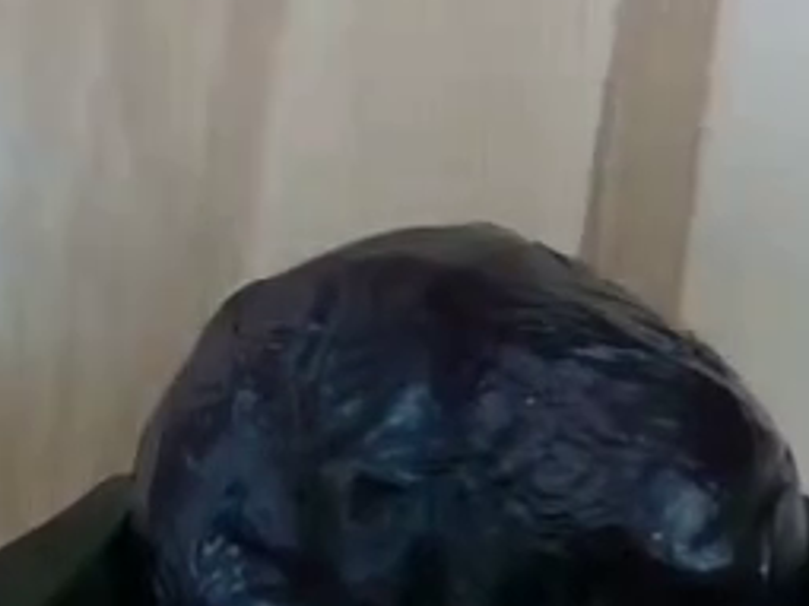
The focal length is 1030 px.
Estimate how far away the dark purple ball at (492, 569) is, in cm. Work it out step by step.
True span ≈ 5.3 cm
Edge pixels: (144, 569), (804, 569)
Span in the image = 804 - 144 = 660 px
Depth = focal length * true span / span in the image = 1030 * 5.3 / 660 = 8.3 cm
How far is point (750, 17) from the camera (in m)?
0.14
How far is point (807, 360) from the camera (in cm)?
14.7
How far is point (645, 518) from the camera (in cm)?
7.6
